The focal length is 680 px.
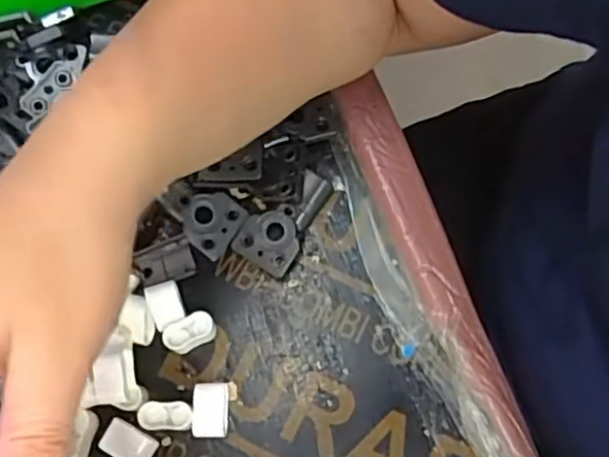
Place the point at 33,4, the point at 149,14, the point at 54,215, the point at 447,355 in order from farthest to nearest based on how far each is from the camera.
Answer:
the point at 33,4 → the point at 447,355 → the point at 149,14 → the point at 54,215

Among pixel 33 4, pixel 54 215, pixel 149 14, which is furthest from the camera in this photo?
pixel 33 4

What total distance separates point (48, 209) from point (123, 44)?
0.092 metres

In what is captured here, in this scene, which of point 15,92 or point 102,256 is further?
point 15,92

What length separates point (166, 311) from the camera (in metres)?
0.349

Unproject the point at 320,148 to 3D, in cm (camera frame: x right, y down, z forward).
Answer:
(0.9, -4.5, 39.0)

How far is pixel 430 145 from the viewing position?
0.572 m

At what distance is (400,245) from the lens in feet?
1.185

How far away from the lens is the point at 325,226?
0.375 metres

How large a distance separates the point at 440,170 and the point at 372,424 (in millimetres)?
273

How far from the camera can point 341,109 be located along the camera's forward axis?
38.8cm

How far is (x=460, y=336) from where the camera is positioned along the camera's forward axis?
345mm

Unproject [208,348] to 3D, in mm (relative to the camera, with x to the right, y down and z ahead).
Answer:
(-50, 63, 356)

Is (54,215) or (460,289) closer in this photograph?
(54,215)

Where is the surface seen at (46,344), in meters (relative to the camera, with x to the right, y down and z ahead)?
(-0.082, 0.037, 0.216)

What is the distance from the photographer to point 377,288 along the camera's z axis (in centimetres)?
36.2

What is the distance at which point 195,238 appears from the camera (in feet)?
1.204

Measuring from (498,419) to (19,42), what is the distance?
0.324 m

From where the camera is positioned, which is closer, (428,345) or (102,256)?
(102,256)

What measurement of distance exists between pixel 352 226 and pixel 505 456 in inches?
5.53

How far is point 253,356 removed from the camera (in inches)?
13.88

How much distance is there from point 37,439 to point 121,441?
0.124m
